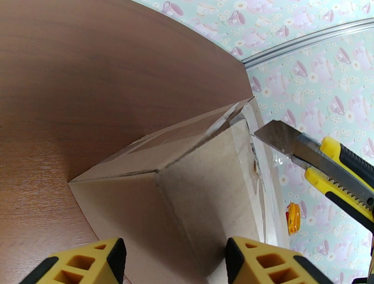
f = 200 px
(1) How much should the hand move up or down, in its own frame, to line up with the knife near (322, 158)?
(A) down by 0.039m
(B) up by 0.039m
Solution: (B)
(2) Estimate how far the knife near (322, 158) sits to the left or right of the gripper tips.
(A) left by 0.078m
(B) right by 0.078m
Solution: (B)
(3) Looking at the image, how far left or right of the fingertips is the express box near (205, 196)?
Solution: Right by 0.011m
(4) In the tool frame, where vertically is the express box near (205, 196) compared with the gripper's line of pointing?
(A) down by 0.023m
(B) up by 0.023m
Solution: (B)
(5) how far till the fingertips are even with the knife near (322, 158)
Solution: 0.014m
